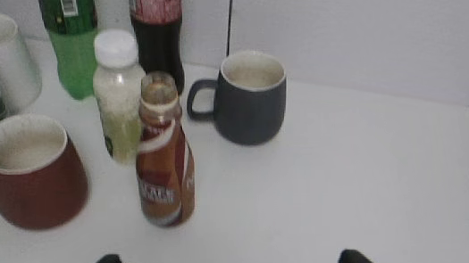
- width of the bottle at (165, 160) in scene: 4.5 centimetres
